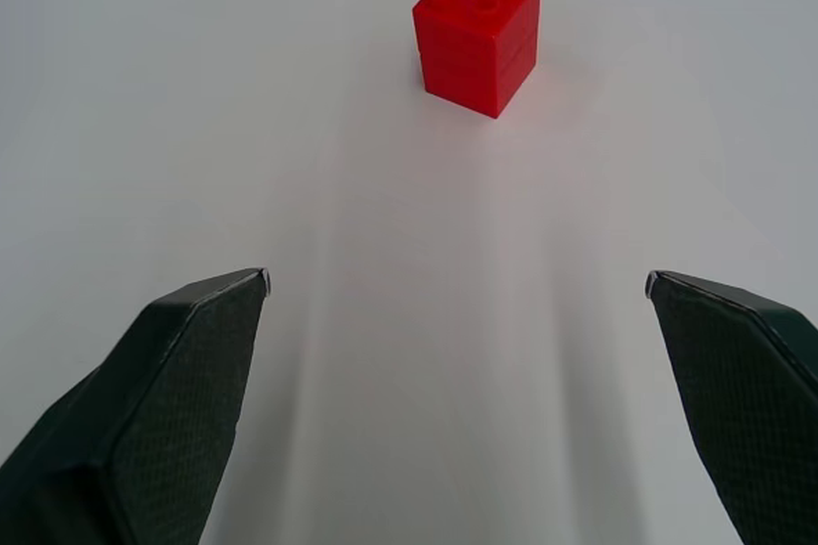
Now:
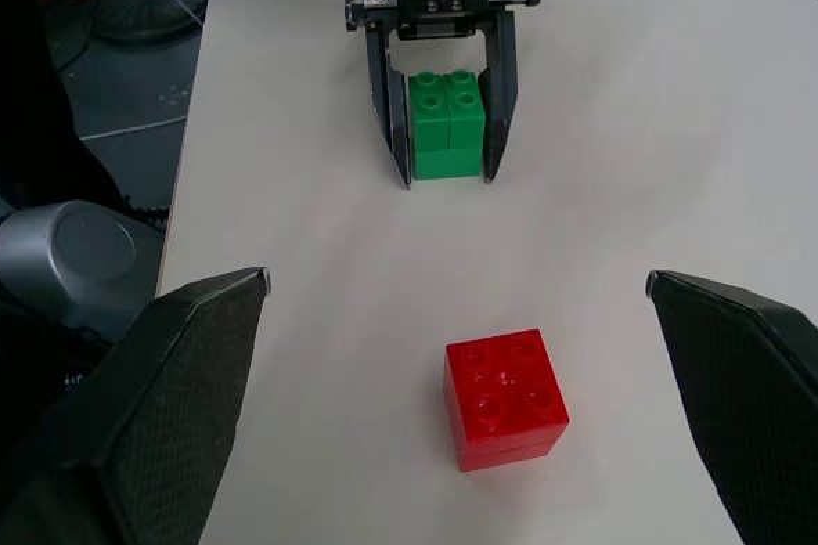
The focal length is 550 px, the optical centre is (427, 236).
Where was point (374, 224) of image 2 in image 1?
[9, 63]
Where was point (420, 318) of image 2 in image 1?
[54, 113]
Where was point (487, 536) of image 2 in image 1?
[120, 232]
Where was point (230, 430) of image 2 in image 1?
on the gripper
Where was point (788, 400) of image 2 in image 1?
on the gripper
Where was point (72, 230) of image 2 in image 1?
out of view
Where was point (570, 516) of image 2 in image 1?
[186, 193]
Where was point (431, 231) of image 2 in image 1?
[62, 49]
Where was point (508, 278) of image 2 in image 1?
[132, 57]
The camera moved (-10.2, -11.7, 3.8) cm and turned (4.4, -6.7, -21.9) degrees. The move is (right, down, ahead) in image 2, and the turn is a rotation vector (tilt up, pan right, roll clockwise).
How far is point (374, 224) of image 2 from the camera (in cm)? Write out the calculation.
Match in image 1: (9, 63)
Lens distortion: small
Corrected for the turn = (9, 63) rotated by (-4.4, 6.7, 21.9) degrees = (187, 0)
Disparity in y = 0 − 224 = -224 px
Pixels from centre = 0 − 236 = -236 px
Depth = (focal length × move down − pixels from centre × move ahead) ÷ disparity = (550 × (-11.7) − (-236) × 3.8) ÷ (-224) = (-6435 − (-896.8)) ÷ (-224) = -5538.2 ÷ (-224) = 24.7 cm
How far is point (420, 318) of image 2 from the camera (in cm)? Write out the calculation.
Match in image 1: (54, 113)
Lens distortion: small
Corrected for the turn = (54, 113) rotated by (-4.4, 6.7, 21.9) degrees = (204, 55)
Disparity in y = 55 − 318 = -263 px
Pixels from centre = 55 − 236 = -181 px
Depth = (focal length × move down − pixels from centre × move ahead) ÷ disparity = (550 × (-11.7) − (-181) × 3.8) ÷ (-263) = (-6435 − (-687.8)) ÷ (-263) = -5747.2 ÷ (-263) = 21.9 cm
